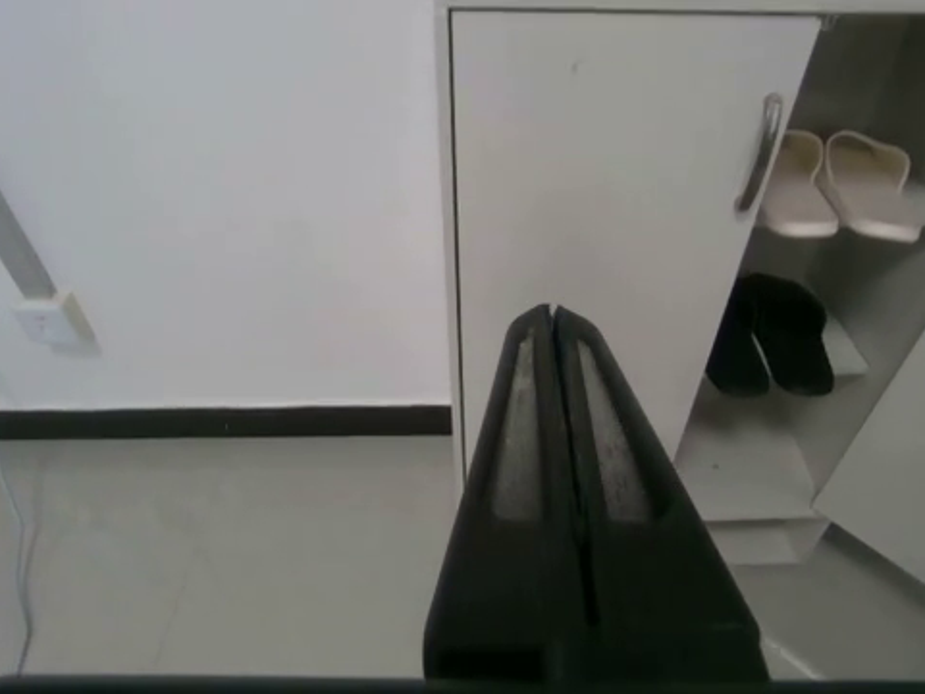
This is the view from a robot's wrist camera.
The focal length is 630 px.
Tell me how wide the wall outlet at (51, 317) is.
about 7.2 cm
